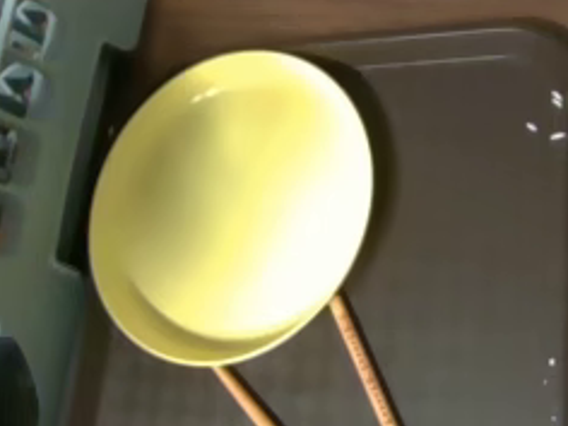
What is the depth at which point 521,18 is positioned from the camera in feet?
1.392

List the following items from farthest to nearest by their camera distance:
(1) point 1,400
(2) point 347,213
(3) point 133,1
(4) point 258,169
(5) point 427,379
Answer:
(3) point 133,1 → (4) point 258,169 → (2) point 347,213 → (5) point 427,379 → (1) point 1,400

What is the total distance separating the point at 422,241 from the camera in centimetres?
42.1

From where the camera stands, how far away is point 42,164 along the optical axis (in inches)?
19.61

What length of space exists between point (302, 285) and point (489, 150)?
0.421ft

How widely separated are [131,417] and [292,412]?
0.341ft

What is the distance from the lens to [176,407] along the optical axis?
471 millimetres

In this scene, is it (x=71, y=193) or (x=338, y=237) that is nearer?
(x=338, y=237)

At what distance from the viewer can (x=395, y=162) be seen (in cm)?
44.0

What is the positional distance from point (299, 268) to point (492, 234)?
0.365 ft

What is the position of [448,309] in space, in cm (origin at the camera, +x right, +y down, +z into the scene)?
(8.6, 5.0, 40.5)

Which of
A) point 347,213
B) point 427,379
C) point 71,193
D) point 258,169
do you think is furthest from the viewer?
point 71,193

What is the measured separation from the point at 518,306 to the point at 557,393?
0.045 m

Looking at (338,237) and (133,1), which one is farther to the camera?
(133,1)

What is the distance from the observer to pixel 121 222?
1.672ft

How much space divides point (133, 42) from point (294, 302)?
0.229 m

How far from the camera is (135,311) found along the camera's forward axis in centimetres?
48.4

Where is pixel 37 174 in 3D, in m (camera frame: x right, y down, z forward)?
(-0.144, -0.025, 0.495)

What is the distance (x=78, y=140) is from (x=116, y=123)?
1.28 inches

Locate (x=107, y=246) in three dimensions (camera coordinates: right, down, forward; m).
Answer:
(-0.104, 0.019, 0.503)

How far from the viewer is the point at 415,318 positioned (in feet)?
1.356

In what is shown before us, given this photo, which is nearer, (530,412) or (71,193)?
(530,412)

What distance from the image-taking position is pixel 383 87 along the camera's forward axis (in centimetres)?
45.6
